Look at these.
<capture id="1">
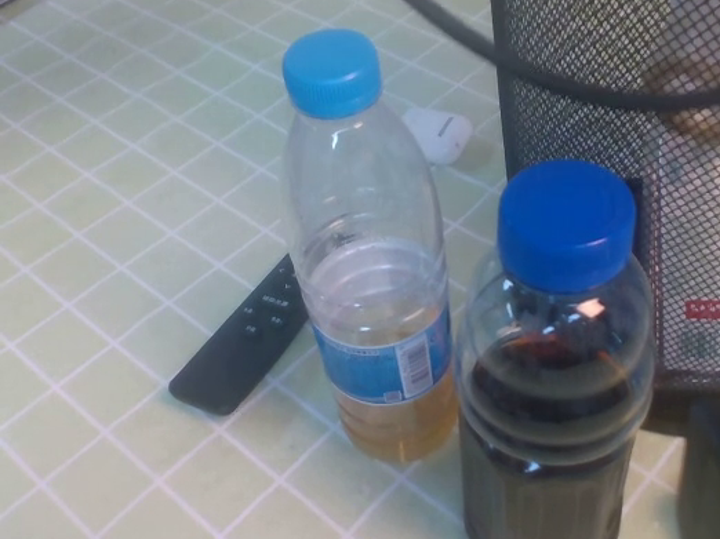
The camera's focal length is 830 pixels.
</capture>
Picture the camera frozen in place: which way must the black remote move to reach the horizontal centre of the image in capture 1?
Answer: right
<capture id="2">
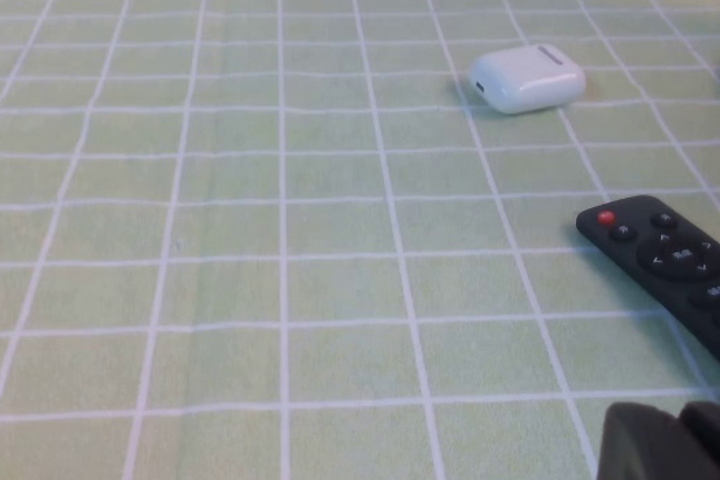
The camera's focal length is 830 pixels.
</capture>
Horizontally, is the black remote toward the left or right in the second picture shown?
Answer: right
